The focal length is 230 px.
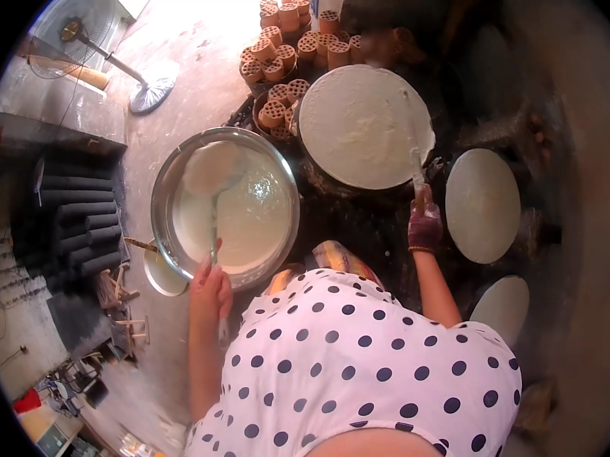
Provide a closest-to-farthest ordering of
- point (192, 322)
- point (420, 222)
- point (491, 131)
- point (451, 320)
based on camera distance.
point (192, 322) → point (451, 320) → point (420, 222) → point (491, 131)

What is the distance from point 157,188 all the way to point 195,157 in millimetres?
553

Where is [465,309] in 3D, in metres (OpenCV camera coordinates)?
(0.546, 0.276, 0.624)

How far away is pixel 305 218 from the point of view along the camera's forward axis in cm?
141.0

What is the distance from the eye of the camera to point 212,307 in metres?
0.336

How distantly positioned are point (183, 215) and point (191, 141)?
1.004ft

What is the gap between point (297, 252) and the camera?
4.805 ft

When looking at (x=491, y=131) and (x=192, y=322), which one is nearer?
(x=192, y=322)

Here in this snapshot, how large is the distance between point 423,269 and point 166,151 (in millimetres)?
1656

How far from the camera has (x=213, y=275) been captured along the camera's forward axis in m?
0.348

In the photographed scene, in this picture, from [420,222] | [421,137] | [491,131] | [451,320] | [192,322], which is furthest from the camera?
[491,131]

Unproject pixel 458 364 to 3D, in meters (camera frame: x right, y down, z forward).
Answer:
(0.155, 0.140, 0.170)

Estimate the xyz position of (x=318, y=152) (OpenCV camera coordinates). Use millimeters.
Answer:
(32, -195, 580)

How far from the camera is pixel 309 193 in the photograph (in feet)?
4.577

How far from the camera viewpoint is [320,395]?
0.663 ft

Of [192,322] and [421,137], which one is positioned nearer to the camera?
[192,322]

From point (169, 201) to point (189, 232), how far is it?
157mm

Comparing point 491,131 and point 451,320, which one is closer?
point 451,320

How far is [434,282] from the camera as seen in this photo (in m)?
0.436

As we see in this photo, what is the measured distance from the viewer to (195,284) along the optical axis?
347mm

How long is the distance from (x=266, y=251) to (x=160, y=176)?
18.89 inches

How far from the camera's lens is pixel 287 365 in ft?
0.771

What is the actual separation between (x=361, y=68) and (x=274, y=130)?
1.651 feet
